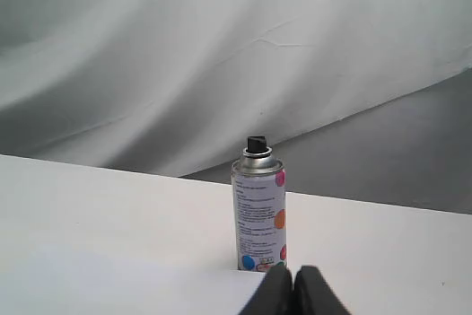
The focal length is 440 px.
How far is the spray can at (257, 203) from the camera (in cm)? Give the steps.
Actual size ≈ 15.3 cm
Edge pixels: (257, 136), (259, 271)
Size in the image = √((259 - 257)² + (271 - 136)²) = 135 px
Distance = focal length × actual size / size in the image = 440 × 15.3 / 135 = 49.9 cm
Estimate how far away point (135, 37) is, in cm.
102.4
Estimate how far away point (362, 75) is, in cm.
92.4
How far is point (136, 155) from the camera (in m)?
1.122
